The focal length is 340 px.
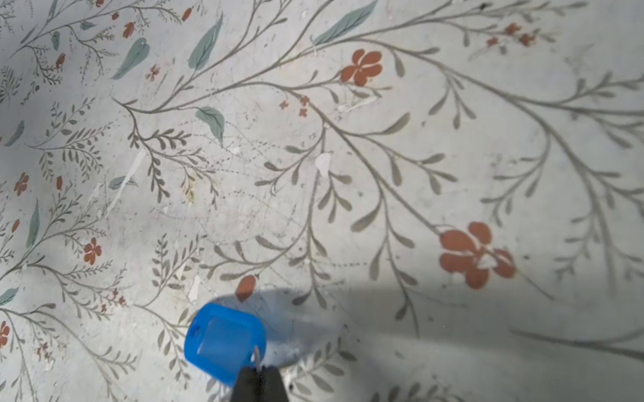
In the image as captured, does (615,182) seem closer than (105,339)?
Yes

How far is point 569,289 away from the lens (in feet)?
0.342

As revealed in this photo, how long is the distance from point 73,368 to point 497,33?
228 mm

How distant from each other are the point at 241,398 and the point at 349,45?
126 mm

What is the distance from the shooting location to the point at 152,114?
0.179 metres

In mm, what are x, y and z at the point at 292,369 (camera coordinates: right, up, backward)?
(-11, -55, -122)

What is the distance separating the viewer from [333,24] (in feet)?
0.490

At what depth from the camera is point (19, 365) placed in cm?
17.1

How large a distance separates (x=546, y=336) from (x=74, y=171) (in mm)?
238

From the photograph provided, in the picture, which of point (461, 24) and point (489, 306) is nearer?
point (489, 306)

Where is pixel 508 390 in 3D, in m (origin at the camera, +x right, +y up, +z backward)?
(0.048, -0.047, -0.103)

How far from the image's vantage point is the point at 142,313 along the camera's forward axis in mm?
150

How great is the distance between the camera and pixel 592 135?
110mm

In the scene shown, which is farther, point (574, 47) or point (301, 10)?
point (301, 10)

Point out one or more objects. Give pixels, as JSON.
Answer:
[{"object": "keys", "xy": [226, 346]}]

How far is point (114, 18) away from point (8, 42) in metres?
0.168

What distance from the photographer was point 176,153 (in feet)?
0.541

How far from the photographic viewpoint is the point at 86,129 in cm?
19.8
